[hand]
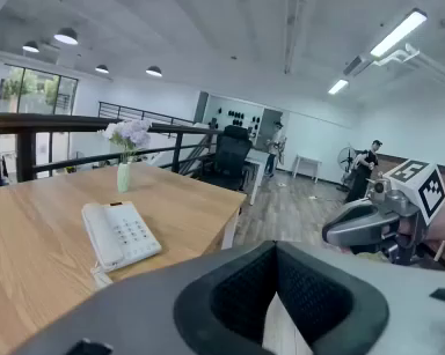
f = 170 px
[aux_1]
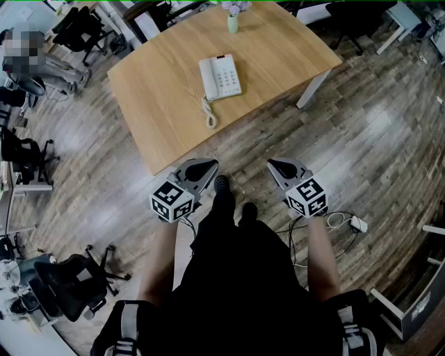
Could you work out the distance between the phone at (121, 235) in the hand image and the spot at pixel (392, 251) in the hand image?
I get 60 centimetres.
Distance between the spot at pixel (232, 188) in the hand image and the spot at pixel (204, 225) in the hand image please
The distance is about 149 centimetres.
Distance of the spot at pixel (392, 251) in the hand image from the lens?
Estimated at 18 centimetres.
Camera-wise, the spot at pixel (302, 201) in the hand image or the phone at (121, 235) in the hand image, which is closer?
The closer one is the phone at (121, 235) in the hand image.
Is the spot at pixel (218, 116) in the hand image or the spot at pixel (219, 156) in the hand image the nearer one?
I'd say the spot at pixel (219, 156) in the hand image.
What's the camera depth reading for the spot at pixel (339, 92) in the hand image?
Roughly 431 centimetres from the viewpoint.
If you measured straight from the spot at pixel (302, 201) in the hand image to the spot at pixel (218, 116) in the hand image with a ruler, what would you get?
About 407 centimetres apart.
